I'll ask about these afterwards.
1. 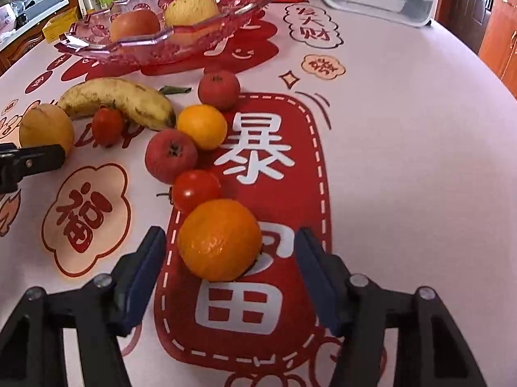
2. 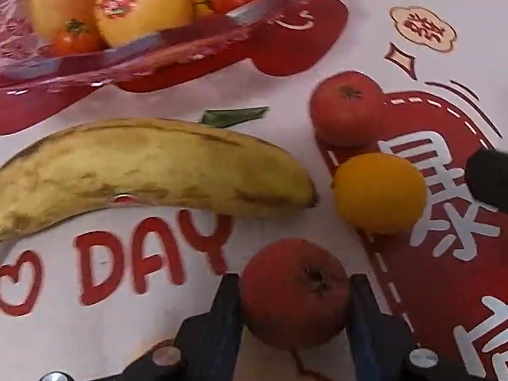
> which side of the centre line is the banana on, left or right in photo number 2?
left
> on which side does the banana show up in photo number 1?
left
